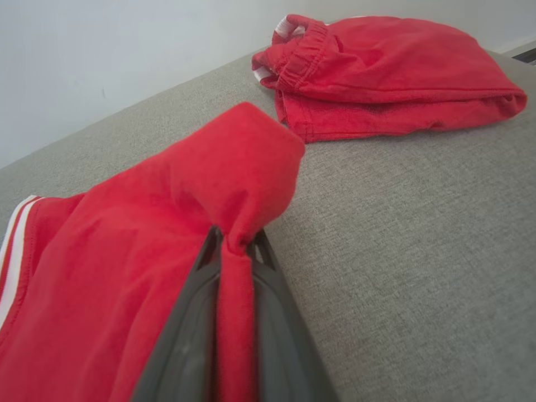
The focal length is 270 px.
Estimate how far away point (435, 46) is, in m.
0.17
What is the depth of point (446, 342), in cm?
10.8
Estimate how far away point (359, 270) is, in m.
0.14
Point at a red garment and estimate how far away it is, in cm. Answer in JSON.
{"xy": [371, 76], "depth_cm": 17.0}
